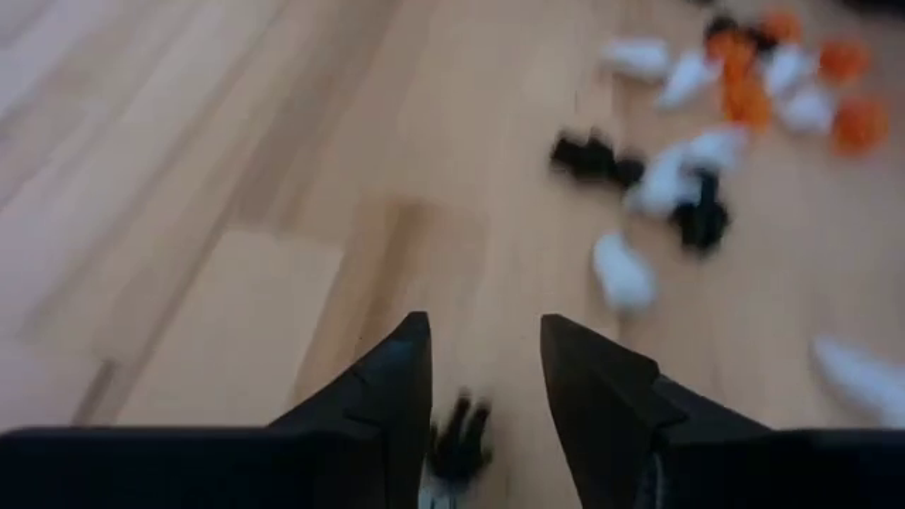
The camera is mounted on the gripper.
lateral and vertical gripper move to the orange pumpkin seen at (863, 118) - right: 0.166m, then up: 0.046m
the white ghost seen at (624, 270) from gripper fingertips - 0.063m
